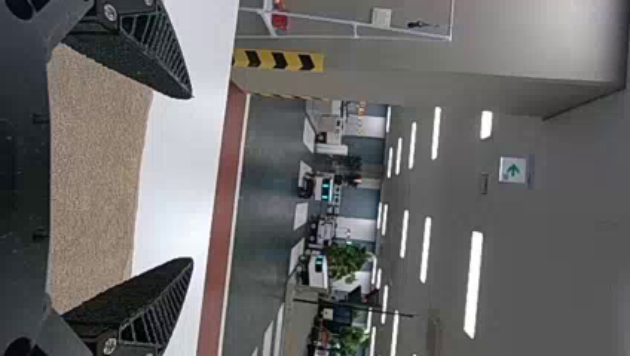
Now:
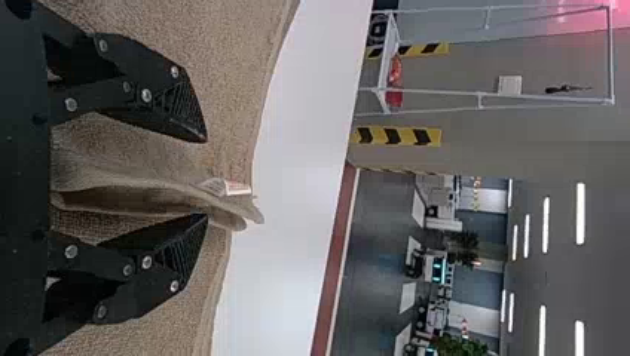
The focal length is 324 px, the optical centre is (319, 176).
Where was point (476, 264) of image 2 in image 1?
[358, 183]
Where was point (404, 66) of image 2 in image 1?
out of view
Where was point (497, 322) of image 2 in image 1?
[374, 229]
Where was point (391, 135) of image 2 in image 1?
[278, 60]
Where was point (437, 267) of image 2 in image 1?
[325, 187]
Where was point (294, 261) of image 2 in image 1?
[194, 147]
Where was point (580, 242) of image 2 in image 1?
[434, 157]
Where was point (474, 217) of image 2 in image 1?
[358, 142]
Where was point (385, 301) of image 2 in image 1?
[280, 220]
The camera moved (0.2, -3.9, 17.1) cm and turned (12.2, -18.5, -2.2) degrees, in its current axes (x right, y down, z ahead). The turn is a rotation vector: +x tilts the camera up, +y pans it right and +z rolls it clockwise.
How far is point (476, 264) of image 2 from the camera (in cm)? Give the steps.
In image 1: (358, 183)
Lens distortion: small
Without the rotation = (358, 183) rotated by (-12.2, 18.5, 2.2) degrees = (474, 262)
Disparity in x = 474 - 476 = -2 px, too small to triangulate
Depth ≈ 1148.3 cm
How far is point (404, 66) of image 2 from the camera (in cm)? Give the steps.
In image 1: out of view, so can't triangulate
Depth ≈ 223.5 cm
